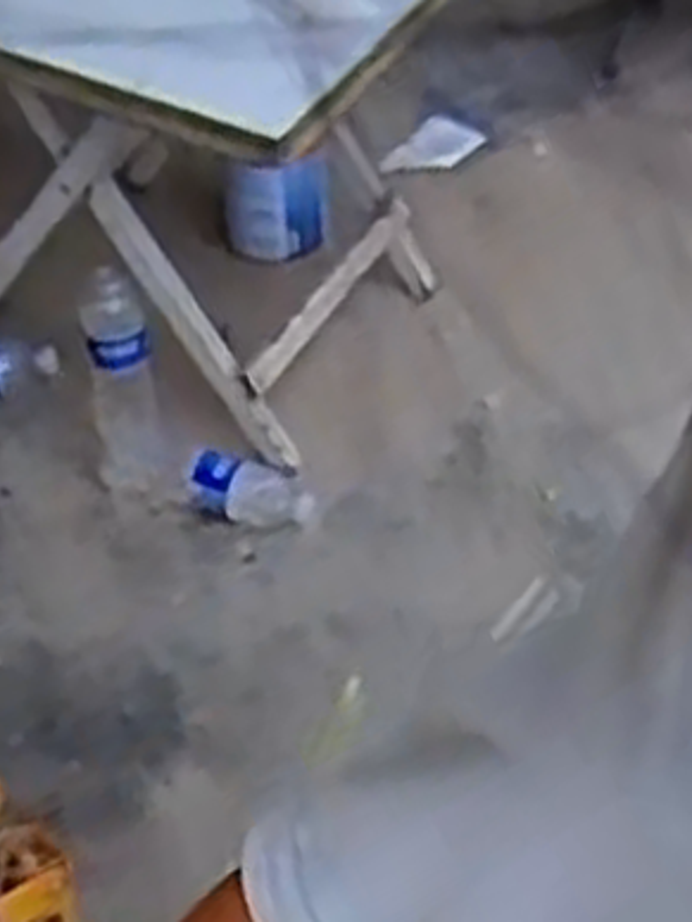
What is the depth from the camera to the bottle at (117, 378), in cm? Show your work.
Opposite edges: (104, 265), (138, 491)
Actual span across the line of sight ≈ 23.2 cm
Apparent span = √((138 - 104)² + (491 - 265)²) = 229 px
Focal length ≈ 1710 px
Depth = focal length · actual span / apparent span = 1710 · 23.2 / 229 = 173.2 cm
